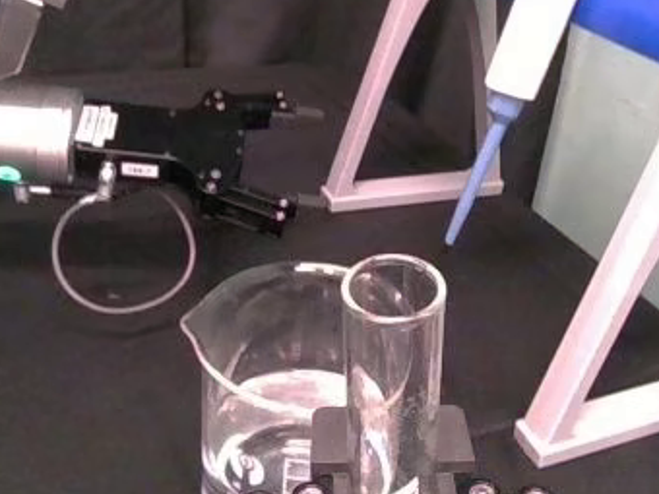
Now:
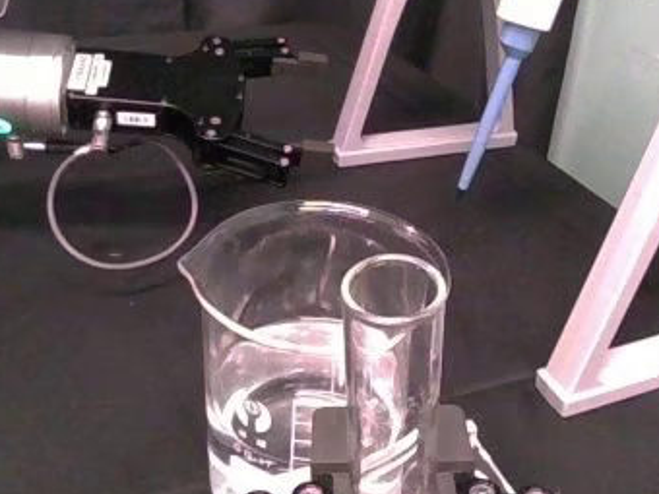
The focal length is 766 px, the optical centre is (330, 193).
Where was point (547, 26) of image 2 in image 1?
[531, 96]
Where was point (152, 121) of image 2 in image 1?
[154, 172]
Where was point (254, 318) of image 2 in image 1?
[249, 368]
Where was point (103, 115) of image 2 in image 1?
[109, 166]
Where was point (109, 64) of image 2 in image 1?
[115, 117]
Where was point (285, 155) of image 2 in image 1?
[281, 209]
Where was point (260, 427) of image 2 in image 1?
[254, 479]
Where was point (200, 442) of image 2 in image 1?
[195, 486]
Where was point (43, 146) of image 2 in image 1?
[49, 190]
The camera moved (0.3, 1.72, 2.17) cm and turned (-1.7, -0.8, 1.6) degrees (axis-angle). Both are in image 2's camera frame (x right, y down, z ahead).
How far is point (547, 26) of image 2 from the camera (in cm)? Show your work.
Same point in image 1: (531, 96)
Lens distortion: small
With the camera's turn undone = (531, 96) rotated by (1.7, 0.8, -1.6) degrees = (540, 67)
Parallax in y = 67 - 26 = 41 px
Pixels from centre = 67 - 193 = -126 px
Depth = (focal length * move down - pixels from centre * move ahead) / parallax = (766 * 1.72 - (-126) * 2.17) / 41 = (1317.52 - (-273.42)) / 41 = 1590.94 / 41 = 38.8 cm
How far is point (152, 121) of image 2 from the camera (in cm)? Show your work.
Same point in image 1: (154, 172)
Lens distortion: small
With the camera's turn undone = (154, 172) rotated by (1.7, 0.8, -1.6) degrees = (164, 154)
Parallax in y = 154 - 121 = 33 px
Pixels from centre = 154 - 193 = -39 px
Depth = (focal length * move down - pixels from centre * move ahead) / parallax = (766 * 1.72 - (-39) * 2.17) / 33 = (1317.52 - (-84.63)) / 33 = 1402.15 / 33 = 42.5 cm
